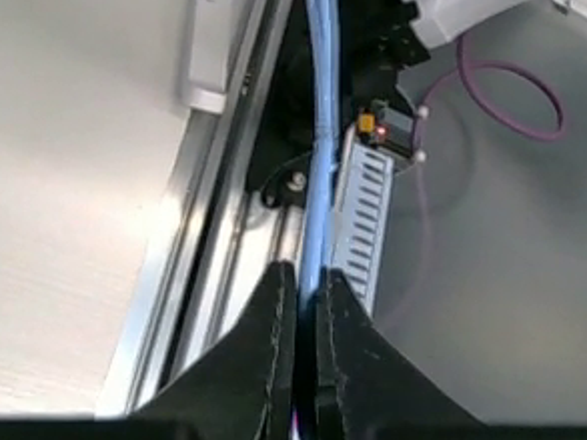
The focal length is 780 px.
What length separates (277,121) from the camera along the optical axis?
0.599m

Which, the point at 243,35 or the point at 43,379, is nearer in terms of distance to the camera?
the point at 43,379

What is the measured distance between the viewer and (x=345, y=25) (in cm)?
50.3

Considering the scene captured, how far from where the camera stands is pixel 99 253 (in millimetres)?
516

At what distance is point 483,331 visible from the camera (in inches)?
24.87

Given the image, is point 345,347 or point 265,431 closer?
point 265,431

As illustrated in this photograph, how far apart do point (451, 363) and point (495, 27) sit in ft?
1.160

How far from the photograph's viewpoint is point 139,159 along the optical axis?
0.549 m

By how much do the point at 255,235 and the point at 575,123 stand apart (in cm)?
38.8

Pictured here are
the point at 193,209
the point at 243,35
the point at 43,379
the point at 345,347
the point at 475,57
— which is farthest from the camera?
the point at 475,57

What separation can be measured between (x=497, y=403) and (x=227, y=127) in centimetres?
30.1

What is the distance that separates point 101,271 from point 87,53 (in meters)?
0.162

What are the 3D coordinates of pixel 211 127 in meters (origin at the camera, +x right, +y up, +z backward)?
(-0.061, 0.070, -0.583)

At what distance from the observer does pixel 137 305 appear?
51.5 cm

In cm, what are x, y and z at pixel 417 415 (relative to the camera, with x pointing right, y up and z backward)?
(1.3, -2.0, -8.0)

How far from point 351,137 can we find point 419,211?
84 mm

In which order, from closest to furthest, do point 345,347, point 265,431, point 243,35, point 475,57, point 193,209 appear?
point 265,431, point 345,347, point 193,209, point 243,35, point 475,57

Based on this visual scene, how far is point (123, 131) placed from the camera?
21.70 inches

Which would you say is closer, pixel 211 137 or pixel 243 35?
pixel 211 137

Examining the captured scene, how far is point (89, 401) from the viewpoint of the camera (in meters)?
0.482

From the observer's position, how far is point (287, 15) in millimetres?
658

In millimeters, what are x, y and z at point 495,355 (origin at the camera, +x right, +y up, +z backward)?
(163, -108, -630)

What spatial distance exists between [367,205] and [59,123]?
241mm
